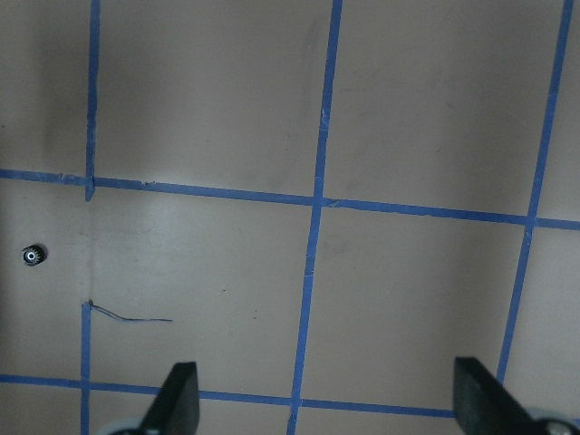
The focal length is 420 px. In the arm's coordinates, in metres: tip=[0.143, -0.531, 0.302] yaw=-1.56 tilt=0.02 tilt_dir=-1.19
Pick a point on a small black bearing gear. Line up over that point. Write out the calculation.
Small black bearing gear: at (33, 254)
Going straight down, the gripper lands at: (299, 244)
Error right in the picture ≈ -0.289 m
Error up in the picture ≈ 0.000 m
Picture right, in the arm's axes = (cos(yaw), sin(yaw)) = (cos(-1.56), sin(-1.56)) = (0.011, -1.000)
Picture up, in the arm's axes = (-sin(yaw), cos(yaw)) = (1.000, 0.011)
Move = error right · picture right + error up · picture up = -0.289 · (0.011, -1.000) + 0.000 · (1.000, 0.011) = (-0.003, 0.289) m
New position = tip + move = (0.143, -0.531) + (-0.003, 0.289) = (0.140, -0.242) m
Distance to move = √((-0.003)² + 0.289²) = 0.289 m
Lined up to begin with (within 0.02 m)? 0.289 ≥ 0.02, so no
